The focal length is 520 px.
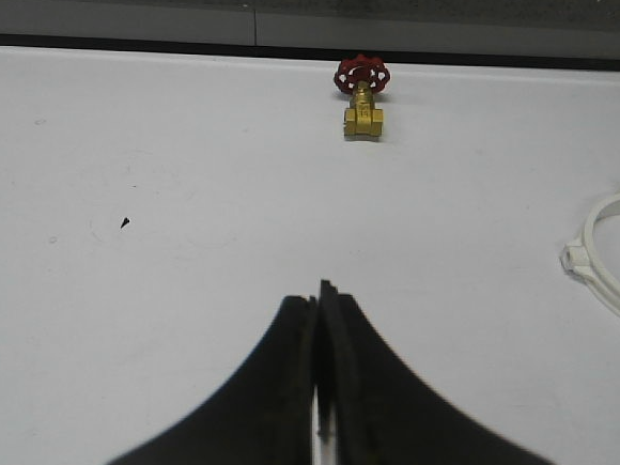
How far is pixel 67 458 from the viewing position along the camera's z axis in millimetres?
300

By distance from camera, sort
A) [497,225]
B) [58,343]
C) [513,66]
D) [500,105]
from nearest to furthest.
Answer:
[58,343] → [497,225] → [500,105] → [513,66]

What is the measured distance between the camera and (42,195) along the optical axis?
0.417 m

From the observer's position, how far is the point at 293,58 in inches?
21.52

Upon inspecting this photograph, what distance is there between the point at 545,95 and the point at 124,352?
447mm

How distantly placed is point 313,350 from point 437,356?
0.852ft

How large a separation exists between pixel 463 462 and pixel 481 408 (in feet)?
0.945

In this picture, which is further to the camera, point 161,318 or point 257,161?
point 257,161

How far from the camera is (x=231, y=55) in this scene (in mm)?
545

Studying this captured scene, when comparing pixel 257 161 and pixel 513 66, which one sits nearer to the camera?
pixel 257 161

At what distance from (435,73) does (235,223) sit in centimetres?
27.6

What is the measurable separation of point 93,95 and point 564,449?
472 mm

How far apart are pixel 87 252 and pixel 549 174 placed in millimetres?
379

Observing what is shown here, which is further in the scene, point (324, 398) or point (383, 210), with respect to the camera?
point (383, 210)

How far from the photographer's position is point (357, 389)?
8.0 centimetres

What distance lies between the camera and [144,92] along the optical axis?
50.0 centimetres

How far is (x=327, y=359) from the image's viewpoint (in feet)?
0.340

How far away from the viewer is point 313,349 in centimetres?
10.5

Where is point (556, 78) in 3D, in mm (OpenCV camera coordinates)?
(253, -158, 534)

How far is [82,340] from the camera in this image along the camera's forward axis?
0.343 metres

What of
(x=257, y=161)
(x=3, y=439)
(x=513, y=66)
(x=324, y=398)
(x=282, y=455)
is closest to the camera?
(x=282, y=455)

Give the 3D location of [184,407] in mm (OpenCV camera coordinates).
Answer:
(-74, 104, 319)

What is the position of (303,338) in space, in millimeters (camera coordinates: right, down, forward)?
(-1, 20, 102)
